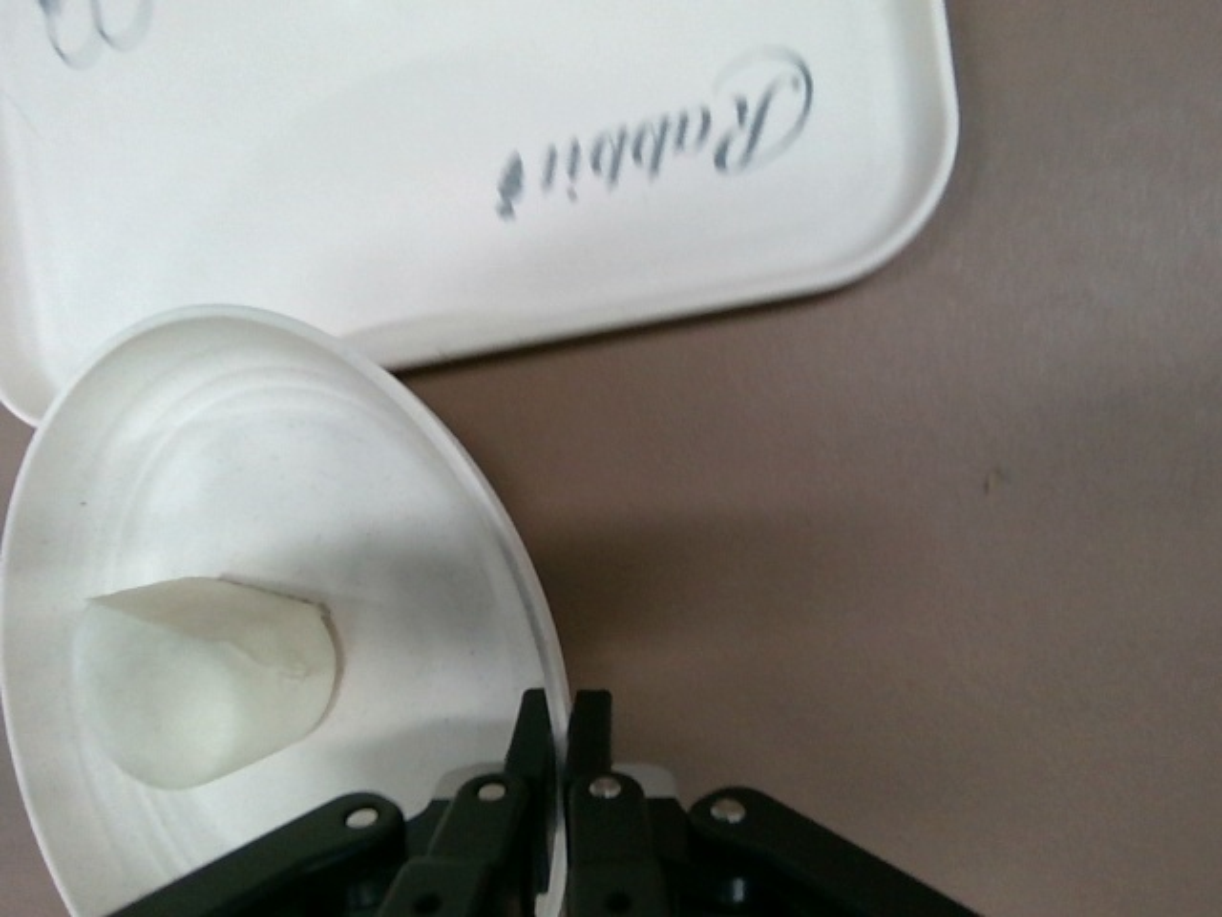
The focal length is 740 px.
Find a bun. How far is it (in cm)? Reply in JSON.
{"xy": [201, 688], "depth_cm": 15.8}
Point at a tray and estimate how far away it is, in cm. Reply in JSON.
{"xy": [478, 172], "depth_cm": 20.1}
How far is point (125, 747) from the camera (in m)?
0.16
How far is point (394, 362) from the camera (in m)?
0.20
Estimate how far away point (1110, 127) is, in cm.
16.3
